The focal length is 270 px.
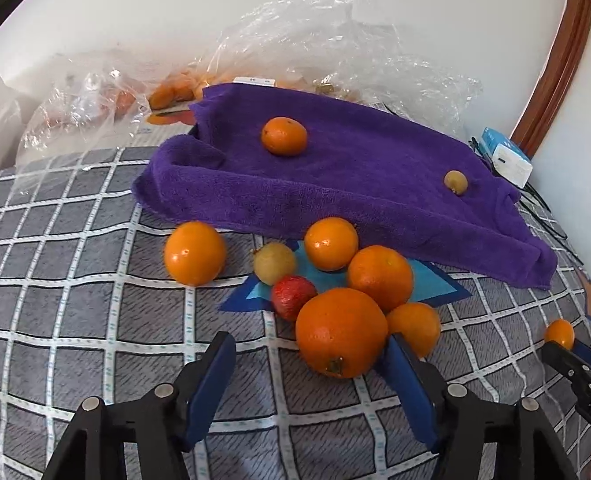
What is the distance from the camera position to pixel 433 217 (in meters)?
0.165

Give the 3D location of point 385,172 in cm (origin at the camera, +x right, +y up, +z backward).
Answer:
(8.8, 6.9, -25.5)

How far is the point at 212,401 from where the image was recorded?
3.03 inches

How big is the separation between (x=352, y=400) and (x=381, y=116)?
31.4 cm

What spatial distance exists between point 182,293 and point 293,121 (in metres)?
0.171

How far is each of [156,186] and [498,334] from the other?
0.862ft

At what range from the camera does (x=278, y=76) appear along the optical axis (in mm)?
327

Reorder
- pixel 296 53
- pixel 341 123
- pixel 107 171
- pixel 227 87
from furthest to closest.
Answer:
1. pixel 296 53
2. pixel 341 123
3. pixel 227 87
4. pixel 107 171

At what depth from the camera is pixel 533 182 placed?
0.471 m

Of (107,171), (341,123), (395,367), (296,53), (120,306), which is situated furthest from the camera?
(296,53)

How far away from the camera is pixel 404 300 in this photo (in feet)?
0.450

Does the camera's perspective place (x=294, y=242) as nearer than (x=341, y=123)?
Yes

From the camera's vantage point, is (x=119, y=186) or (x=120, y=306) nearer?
(x=120, y=306)

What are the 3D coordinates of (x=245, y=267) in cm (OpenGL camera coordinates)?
(-2.9, -1.6, -15.4)

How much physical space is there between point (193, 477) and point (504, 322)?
229mm

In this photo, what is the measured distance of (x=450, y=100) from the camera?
355 millimetres

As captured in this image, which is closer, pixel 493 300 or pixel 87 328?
pixel 87 328

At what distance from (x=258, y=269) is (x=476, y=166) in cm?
31.8

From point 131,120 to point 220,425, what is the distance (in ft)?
0.819

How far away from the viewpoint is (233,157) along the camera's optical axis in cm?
22.1

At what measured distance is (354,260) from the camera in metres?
0.148

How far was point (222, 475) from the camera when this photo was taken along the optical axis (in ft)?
0.252

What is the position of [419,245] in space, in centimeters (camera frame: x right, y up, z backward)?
(8.6, -0.2, -17.6)
